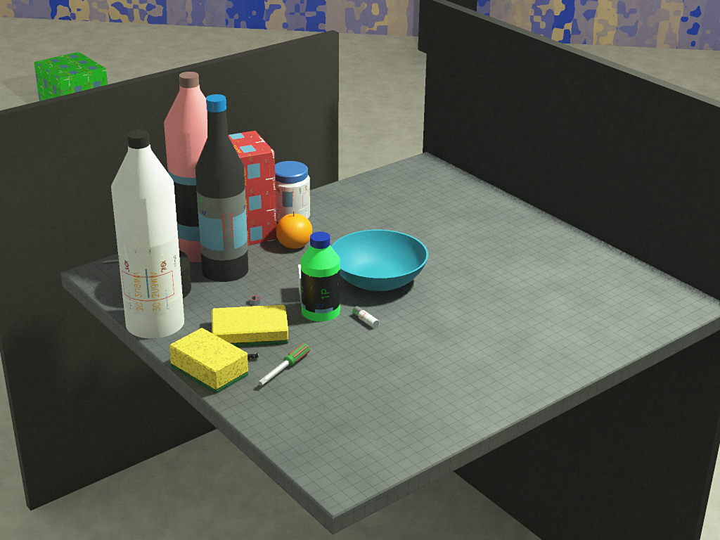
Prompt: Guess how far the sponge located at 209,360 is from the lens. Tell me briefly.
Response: About 1.64 m.

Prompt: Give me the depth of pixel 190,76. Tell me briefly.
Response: It's 1.83 m away.

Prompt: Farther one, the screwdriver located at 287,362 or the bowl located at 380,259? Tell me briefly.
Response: The bowl is further away.

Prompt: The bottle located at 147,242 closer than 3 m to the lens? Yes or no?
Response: Yes

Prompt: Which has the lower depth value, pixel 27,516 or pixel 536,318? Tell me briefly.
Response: Pixel 536,318 is closest.

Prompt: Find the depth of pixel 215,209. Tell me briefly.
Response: Pixel 215,209 sits about 1.84 m away.

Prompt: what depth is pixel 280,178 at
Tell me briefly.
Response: Close to 2.03 m.

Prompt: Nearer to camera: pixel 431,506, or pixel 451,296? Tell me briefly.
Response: pixel 451,296

